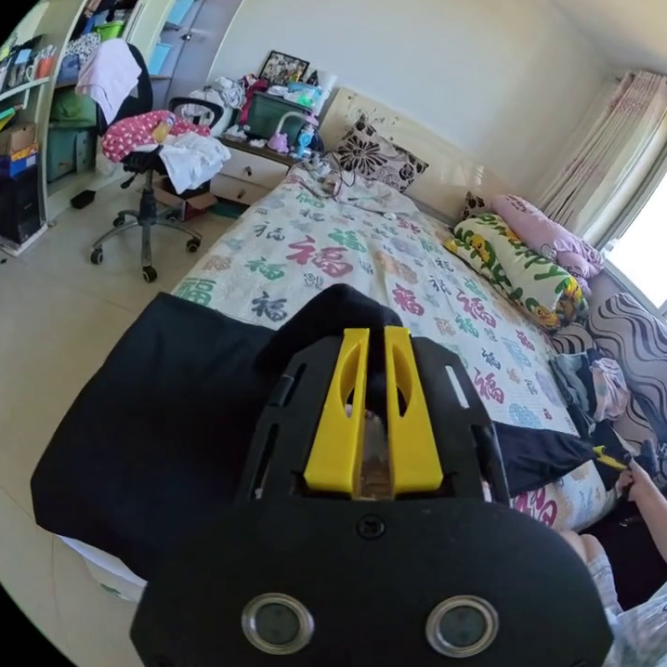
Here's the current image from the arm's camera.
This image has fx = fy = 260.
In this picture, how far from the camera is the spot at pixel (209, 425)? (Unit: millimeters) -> 293
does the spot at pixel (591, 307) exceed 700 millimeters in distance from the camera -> Yes.
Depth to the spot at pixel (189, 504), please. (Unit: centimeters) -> 22.4
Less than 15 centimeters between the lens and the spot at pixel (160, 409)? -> No.
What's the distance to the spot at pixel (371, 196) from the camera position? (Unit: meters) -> 1.459
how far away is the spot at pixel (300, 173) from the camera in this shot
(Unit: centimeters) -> 140.0
